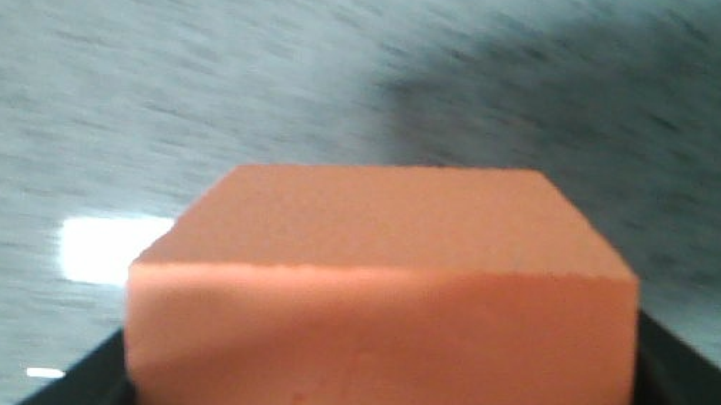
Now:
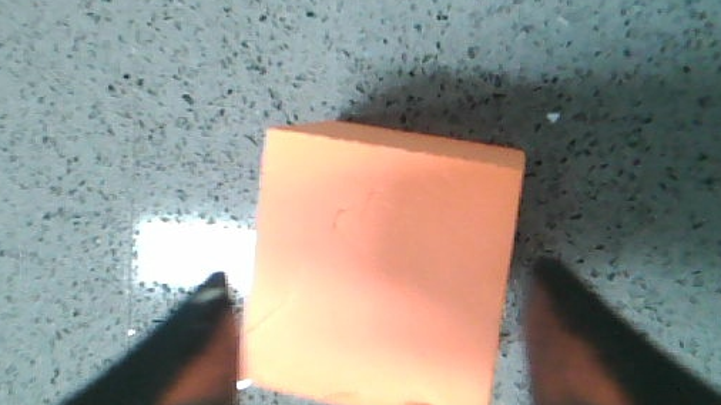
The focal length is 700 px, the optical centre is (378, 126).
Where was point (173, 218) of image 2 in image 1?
out of view
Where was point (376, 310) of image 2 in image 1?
out of view
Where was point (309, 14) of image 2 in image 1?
out of view
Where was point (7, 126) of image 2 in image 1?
out of view
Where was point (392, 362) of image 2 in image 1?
out of view
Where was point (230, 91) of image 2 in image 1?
out of view
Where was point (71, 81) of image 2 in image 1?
out of view
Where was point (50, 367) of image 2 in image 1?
out of view
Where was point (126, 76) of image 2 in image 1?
out of view
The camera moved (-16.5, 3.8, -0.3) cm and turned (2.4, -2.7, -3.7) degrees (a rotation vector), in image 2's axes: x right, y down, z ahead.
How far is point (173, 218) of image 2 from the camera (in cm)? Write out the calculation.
Same point in image 1: out of view, so can't triangulate
Depth ≈ 23.1 cm
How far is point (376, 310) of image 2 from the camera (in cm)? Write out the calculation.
Same point in image 1: out of view, so can't triangulate
Depth ≈ 15.8 cm
